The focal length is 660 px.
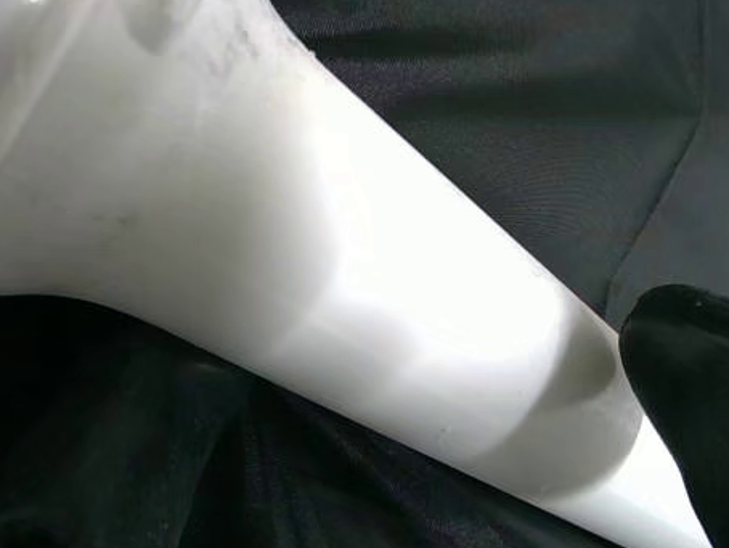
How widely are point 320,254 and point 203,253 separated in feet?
0.039

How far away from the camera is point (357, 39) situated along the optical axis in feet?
0.348

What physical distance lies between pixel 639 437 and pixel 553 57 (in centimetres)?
8.9

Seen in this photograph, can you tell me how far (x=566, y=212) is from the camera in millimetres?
141

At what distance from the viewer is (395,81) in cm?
11.3

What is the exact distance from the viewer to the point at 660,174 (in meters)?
0.181

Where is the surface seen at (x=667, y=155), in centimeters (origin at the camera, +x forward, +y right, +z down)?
(18.8, 8.8, -3.5)

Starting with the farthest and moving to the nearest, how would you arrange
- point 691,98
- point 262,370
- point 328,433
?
1. point 691,98
2. point 328,433
3. point 262,370

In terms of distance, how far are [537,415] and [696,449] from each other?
0.076 feet

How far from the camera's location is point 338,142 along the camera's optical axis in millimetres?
68

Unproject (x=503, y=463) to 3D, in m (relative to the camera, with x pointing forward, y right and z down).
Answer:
(0.098, 0.021, 0.029)

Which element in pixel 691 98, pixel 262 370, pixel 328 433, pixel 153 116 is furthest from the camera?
pixel 691 98

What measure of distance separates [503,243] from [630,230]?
0.085 m

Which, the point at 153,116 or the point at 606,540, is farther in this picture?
the point at 606,540

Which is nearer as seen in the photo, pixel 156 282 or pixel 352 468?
pixel 156 282

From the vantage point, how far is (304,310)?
0.233ft

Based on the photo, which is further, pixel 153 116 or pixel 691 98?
pixel 691 98

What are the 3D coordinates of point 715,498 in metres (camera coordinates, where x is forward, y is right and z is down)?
(0.071, 0.039, 0.025)

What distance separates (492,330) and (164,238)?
4.3 cm

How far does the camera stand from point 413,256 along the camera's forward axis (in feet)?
0.247

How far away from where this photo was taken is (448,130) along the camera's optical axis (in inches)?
4.75

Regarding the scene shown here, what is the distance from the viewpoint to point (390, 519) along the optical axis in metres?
0.109
